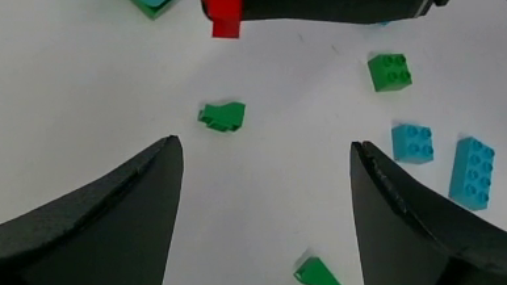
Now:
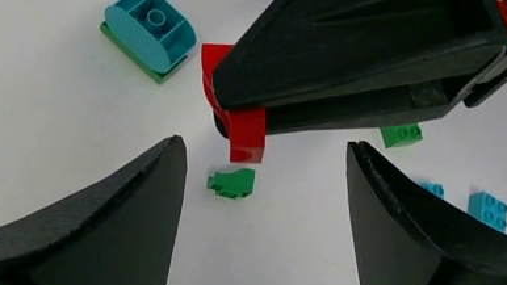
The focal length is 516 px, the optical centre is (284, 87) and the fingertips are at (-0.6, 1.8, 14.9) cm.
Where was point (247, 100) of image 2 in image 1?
out of view
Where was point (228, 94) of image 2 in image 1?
out of view
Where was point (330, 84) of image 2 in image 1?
out of view
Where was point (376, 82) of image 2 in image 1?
out of view
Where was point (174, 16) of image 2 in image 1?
out of view
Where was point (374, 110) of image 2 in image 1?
[345, 1]
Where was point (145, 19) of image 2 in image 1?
out of view
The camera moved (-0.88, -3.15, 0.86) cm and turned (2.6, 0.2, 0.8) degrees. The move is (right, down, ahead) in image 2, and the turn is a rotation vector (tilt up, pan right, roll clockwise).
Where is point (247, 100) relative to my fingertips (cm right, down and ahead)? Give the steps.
In image 1: out of view, so can't triangulate
Depth ≈ 14.0 cm
Right of the camera = (x − centre x) × depth / focal length = (247 − 284) × 14.0 / 516 = -1.0 cm
Down from the camera = (y − centre y) × depth / focal length = (100 − 87) × 14.0 / 516 = 0.4 cm
From the fingertips = (right, down, depth) − fingertips = (-1.0, 0.4, 14.0) − (-0.6, 1.8, 14.9) = (-0.4, -1.4, -0.9) cm
Between the fingers? maybe
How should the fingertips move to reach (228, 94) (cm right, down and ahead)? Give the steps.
In image 1: out of view, so can't triangulate
Depth ≈ 14.1 cm
Right of the camera = (x − centre x) × depth / focal length = (228 − 284) × 14.1 / 516 = -1.5 cm
Down from the camera = (y − centre y) × depth / focal length = (94 − 87) × 14.1 / 516 = 0.2 cm
From the fingertips = (right, down, depth) − fingertips = (-1.5, 0.2, 14.1) − (-0.6, 1.8, 14.9) = (-0.9, -1.6, -0.8) cm
Between the fingers? maybe
